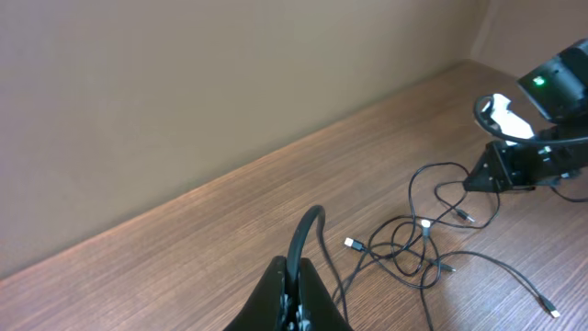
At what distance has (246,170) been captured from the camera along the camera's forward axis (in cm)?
62.6

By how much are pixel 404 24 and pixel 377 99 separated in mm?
191

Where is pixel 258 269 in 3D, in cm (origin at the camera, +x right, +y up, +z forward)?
(-5.7, -16.4, 47.0)

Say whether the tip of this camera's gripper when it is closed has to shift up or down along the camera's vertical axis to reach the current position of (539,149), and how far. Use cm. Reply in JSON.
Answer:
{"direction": "up", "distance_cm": 5.4}

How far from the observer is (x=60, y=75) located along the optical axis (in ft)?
1.226

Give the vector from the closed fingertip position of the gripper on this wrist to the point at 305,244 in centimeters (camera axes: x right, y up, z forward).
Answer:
(1.9, -9.7, 40.4)

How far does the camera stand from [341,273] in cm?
46.0

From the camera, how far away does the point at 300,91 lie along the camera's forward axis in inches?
24.71

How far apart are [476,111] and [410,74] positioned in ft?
1.412

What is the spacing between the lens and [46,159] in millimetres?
419

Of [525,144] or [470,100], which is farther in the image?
[470,100]

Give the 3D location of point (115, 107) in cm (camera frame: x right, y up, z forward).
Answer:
(-26.3, 8.7, 43.4)

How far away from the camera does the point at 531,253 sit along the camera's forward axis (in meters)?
0.473

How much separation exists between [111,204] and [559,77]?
26.10 inches

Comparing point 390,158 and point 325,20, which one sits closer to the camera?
point 325,20

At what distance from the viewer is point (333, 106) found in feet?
2.348

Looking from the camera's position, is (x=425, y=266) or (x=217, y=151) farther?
(x=217, y=151)

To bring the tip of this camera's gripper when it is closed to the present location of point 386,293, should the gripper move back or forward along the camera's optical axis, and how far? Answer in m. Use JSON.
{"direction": "forward", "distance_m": 0.341}

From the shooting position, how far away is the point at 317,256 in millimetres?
483

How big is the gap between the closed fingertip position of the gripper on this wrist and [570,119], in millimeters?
397

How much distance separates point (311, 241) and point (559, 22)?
2.743 ft

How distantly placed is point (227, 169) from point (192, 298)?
27.0 centimetres

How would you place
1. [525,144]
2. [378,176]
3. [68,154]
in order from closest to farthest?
1. [525,144]
2. [68,154]
3. [378,176]

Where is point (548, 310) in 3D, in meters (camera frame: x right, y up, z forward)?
(0.353, -0.201, 0.411)

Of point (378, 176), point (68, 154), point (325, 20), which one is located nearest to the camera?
point (68, 154)

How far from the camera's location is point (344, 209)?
0.547 metres

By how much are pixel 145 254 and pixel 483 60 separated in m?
1.063
